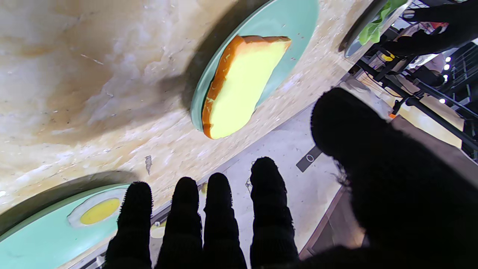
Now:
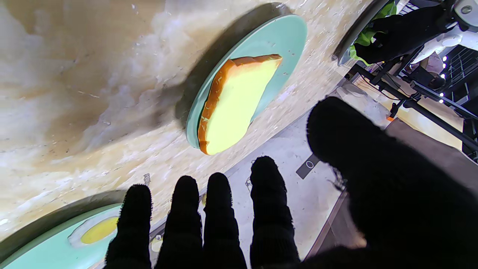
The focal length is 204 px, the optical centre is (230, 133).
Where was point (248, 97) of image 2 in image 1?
[255, 80]
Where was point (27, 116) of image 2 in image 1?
[28, 77]
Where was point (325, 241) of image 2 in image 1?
[323, 233]
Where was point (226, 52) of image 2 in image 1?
[235, 26]
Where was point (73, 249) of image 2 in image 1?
[72, 229]
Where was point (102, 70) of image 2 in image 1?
[107, 33]
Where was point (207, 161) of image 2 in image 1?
[209, 149]
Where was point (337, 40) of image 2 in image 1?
[345, 30]
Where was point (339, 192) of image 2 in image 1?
[339, 186]
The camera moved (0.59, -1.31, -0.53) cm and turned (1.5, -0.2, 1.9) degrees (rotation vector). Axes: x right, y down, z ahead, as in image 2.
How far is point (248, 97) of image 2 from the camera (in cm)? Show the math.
Same point in image 1: (255, 80)
Lens distortion: small
With the camera's turn undone = (255, 80) rotated by (-1.5, 0.2, -1.9) degrees = (254, 85)
Disparity in y = 85 − 97 = -12 px
Pixels from centre = 85 − 133 = -48 px
Depth = (focal length × move down − pixels from centre × move ahead) ÷ disparity = (204 × (-1.31) − (-48) × (-0.53)) ÷ (-12) = (-267.24 − 25.44) ÷ (-12) = -292.68 ÷ (-12) = 24.4 cm
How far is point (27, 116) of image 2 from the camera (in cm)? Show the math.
Same point in image 1: (28, 77)
Lens distortion: small
With the camera's turn undone = (28, 77) rotated by (-1.5, 0.2, -1.9) degrees = (29, 90)
Disparity in y = 90 − 116 = -26 px
Pixels from centre = 90 − 133 = -43 px
Depth = (focal length × move down − pixels from centre × move ahead) ÷ disparity = (204 × (-1.31) − (-43) × (-0.53)) ÷ (-26) = (-267.24 − 22.79) ÷ (-26) = -290.03 ÷ (-26) = 11.2 cm
